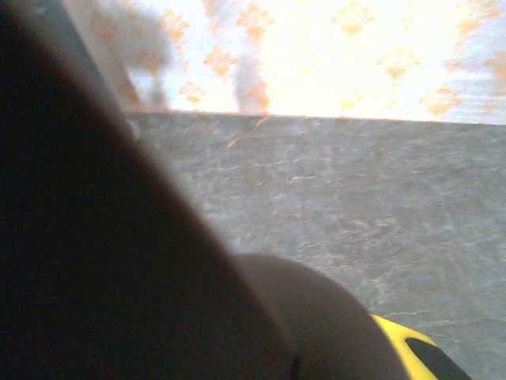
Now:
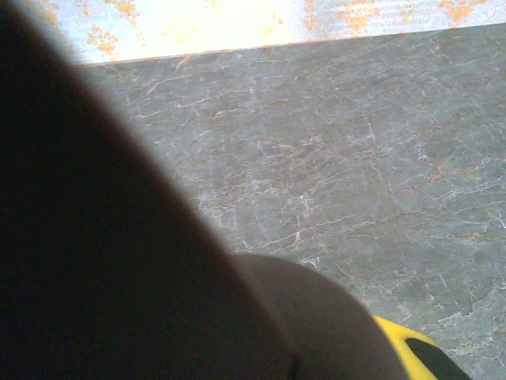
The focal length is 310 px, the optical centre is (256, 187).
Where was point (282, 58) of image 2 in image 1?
[359, 132]
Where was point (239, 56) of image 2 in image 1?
[317, 124]
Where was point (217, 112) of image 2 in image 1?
[294, 177]
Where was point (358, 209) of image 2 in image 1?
[436, 305]
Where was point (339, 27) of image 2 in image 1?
[418, 110]
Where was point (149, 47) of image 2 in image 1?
[232, 104]
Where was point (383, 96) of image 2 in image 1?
[463, 187]
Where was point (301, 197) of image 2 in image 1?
[376, 280]
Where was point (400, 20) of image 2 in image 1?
[482, 112]
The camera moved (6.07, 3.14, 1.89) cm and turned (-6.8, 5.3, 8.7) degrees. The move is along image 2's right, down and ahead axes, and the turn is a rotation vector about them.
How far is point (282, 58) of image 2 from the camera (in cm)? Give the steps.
Match in image 1: (359, 132)
Lens distortion: small
Corrected for the turn = (359, 132) rotated by (6.8, -5.3, -8.7) degrees = (319, 82)
Shift in x = 319 − 282 = 37 px
Pixels from centre = 319 − 256 = 63 px
Depth = (focal length × move right − pixels from centre × move ahead) ÷ shift = (310 × 6.07 − 63 × 1.89) ÷ 37 = (1881.7 − 119.07) ÷ 37 = 1762.63 ÷ 37 = 47.6 cm
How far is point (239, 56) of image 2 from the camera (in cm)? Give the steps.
Match in image 1: (317, 124)
Lens distortion: small
Corrected for the turn = (317, 124) rotated by (6.8, -5.3, -8.7) degrees = (276, 79)
Shift in x = 276 − 239 = 37 px
Pixels from centre = 276 − 256 = 20 px
Depth = (focal length × move right − pixels from centre × move ahead) ÷ shift = (310 × 6.07 − 20 × 1.89) ÷ 37 = (1881.7 − 37.8) ÷ 37 = 1843.9 ÷ 37 = 49.8 cm
